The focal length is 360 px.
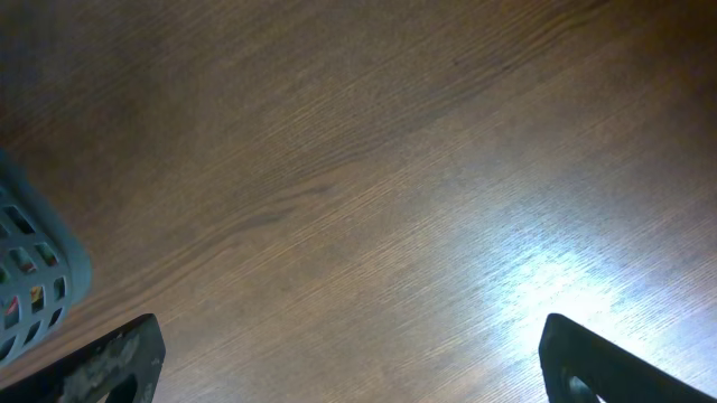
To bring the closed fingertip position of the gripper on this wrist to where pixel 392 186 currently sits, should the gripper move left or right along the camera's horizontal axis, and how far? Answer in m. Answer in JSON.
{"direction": "right", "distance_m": 0.034}

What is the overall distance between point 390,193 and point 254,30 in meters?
0.184

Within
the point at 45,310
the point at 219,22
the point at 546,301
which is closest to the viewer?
the point at 45,310

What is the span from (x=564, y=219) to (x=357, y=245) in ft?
0.629

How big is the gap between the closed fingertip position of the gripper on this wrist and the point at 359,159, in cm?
24.1

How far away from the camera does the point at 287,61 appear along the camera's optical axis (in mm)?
315

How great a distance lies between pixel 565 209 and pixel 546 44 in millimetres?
149

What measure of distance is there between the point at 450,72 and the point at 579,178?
153 millimetres

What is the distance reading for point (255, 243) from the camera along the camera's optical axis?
1.083 ft

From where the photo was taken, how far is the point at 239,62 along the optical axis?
1.032 feet

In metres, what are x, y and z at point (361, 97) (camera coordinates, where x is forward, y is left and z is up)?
(0.319, -0.005, 0.090)

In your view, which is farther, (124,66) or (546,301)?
(546,301)

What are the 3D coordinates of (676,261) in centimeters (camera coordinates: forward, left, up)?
(34.0, -30.3, -5.8)

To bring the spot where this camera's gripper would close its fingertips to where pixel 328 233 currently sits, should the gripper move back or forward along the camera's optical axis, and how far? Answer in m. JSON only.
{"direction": "forward", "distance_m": 0.236}

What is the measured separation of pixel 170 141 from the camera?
32.0 cm

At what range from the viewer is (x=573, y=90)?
322 millimetres

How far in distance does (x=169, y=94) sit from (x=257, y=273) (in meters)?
0.176

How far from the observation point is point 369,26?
0.314 meters

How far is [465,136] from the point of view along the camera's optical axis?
1.064ft

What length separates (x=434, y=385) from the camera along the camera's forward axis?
347 millimetres

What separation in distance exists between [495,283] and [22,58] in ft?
1.520

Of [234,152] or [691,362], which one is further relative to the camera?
[691,362]

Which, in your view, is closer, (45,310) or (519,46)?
(45,310)

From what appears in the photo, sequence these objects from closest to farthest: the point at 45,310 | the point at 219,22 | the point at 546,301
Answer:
1. the point at 45,310
2. the point at 219,22
3. the point at 546,301

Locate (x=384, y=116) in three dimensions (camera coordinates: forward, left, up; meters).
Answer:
(0.321, -0.026, 0.074)

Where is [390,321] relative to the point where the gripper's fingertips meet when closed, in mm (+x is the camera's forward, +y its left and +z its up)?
(245, -33, -79)

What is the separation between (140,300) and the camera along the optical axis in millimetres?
333
